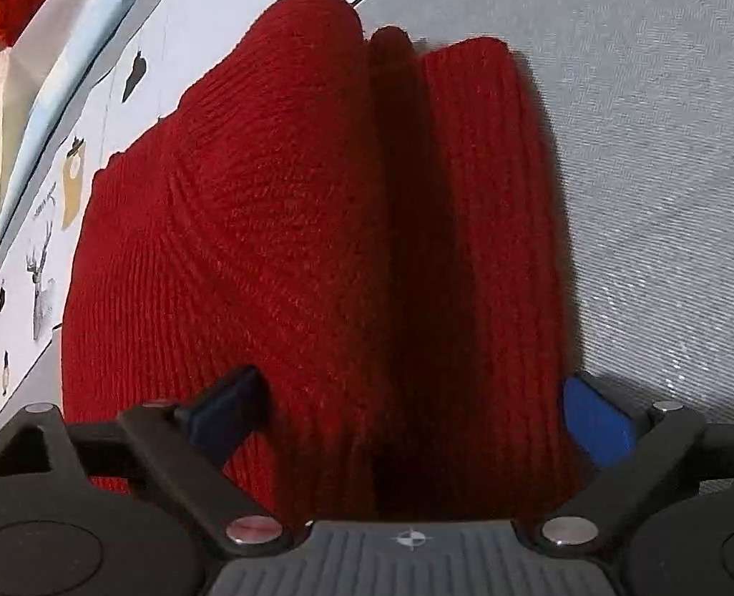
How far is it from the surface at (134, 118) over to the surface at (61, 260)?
Just about 21.0cm.
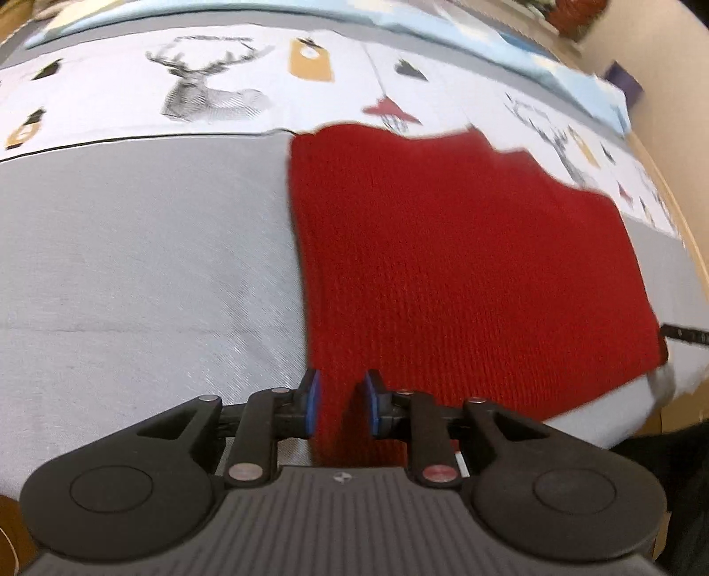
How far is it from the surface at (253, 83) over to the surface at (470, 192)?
Just about 27.2cm.
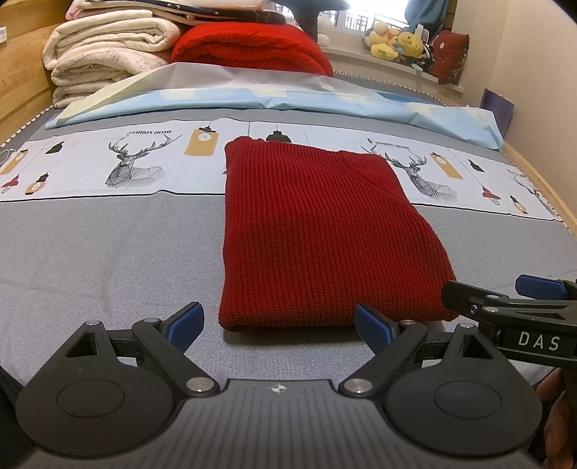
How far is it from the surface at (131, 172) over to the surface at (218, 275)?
Just about 29.5cm.
